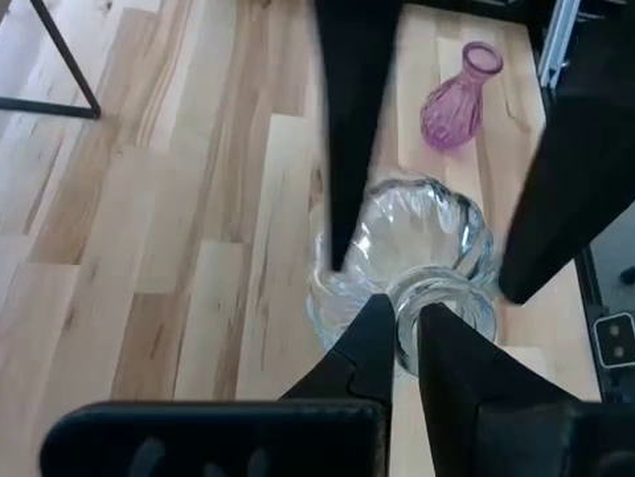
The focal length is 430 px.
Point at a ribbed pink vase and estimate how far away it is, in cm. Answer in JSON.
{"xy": [450, 113], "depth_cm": 41.5}
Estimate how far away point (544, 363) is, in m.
0.384
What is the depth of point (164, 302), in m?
0.341
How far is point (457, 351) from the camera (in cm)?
7.4
